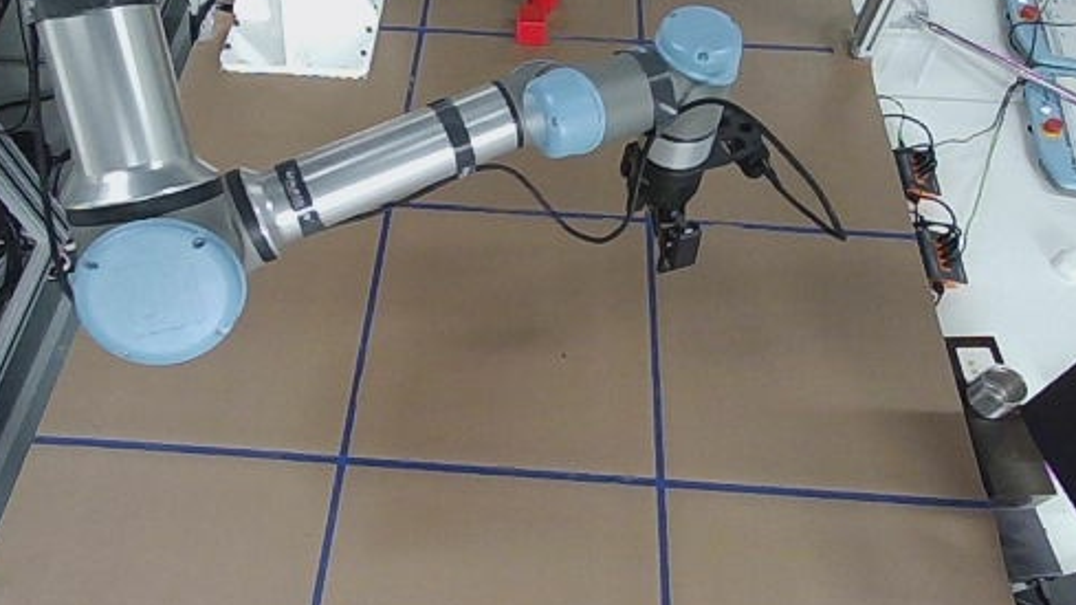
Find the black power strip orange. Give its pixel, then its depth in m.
(916, 166), 1.385 m
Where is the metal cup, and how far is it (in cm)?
(991, 394), 108.4 cm
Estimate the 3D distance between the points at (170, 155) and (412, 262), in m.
0.605
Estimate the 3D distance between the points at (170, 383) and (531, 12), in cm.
85.0
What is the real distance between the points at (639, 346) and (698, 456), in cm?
16.6
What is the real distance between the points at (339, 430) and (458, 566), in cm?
22.9
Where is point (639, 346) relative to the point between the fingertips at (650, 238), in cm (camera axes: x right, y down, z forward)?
1.1, 14.9, 13.8
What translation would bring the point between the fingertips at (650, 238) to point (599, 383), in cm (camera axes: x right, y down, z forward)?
-4.7, 19.5, 10.7
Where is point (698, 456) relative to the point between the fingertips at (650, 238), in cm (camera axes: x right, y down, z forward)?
7.1, 27.6, 5.0
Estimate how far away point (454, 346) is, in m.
1.115
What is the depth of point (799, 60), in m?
1.443
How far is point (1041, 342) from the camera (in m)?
1.232
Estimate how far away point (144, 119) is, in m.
0.595
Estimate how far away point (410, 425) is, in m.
1.049
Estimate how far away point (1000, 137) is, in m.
1.469
